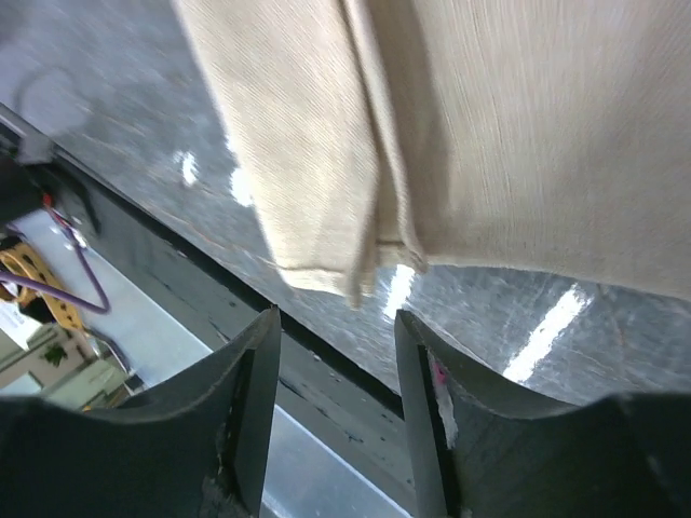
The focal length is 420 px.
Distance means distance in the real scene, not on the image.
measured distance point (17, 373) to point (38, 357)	31.2 cm
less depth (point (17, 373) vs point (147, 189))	point (147, 189)
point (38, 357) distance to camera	595.7 cm
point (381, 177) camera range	14.5 cm
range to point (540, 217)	12.7 cm
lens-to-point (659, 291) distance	11.8 cm
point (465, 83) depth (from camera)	11.7 cm
